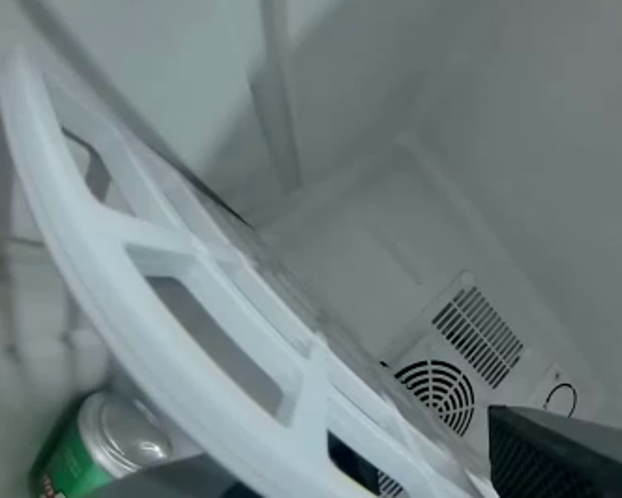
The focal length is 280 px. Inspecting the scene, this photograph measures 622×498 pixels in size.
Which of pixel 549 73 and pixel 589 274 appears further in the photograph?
pixel 589 274

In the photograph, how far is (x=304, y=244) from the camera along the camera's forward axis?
0.201 m

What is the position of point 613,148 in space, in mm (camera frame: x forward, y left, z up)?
(70, -121, 48)

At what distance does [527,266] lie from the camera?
170 millimetres

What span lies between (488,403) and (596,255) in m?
0.148

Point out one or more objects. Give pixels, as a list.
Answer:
- green can [94, 454]

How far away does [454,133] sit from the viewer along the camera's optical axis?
0.158 metres

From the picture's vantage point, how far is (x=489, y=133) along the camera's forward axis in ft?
0.432

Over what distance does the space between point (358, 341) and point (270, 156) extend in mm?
132

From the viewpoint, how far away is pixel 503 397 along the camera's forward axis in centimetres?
17.6

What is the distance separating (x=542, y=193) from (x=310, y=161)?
0.435ft

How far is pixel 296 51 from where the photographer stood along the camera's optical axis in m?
0.076

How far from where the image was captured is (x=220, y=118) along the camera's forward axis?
0.273 feet

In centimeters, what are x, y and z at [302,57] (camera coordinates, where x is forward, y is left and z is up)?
(7.9, 0.6, 5.6)

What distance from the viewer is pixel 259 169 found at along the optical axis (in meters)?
0.123

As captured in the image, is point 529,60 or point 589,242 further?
point 589,242

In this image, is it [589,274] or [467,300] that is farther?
[467,300]

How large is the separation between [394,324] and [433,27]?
0.176 meters
